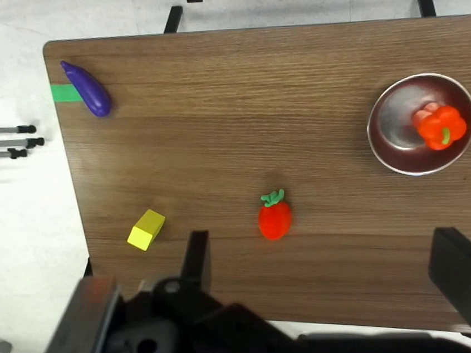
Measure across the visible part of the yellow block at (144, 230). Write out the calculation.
Actual size ≈ 6.2 cm
Edges: (134, 246), (157, 212)
Apparent size = sqrt((157 - 134)^2 + (246 - 212)^2) = 41 px
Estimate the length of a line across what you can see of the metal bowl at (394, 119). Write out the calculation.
Actual size ≈ 11.9 cm
Edges: (400, 80), (444, 168)
Apparent size = sqrt((444 - 400)^2 + (168 - 80)^2) = 98 px
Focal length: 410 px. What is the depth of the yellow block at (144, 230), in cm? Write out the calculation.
Depth = focal length * actual size / apparent size = 410 * 6.2 / 41 = 62.0 cm
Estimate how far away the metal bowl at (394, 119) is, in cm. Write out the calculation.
Depth = focal length * actual size / apparent size = 410 * 11.9 / 98 = 49.8 cm
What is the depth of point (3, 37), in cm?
126.2
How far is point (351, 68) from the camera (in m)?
0.502
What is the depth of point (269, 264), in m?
0.639
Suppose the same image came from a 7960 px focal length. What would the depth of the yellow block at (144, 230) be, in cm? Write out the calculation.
Depth = focal length * actual size / apparent size = 7960 * 6.2 / 41 = 1203.7 cm
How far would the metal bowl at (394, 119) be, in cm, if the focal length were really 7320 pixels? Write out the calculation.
Depth = focal length * actual size / apparent size = 7320 * 11.9 / 98 = 888.9 cm
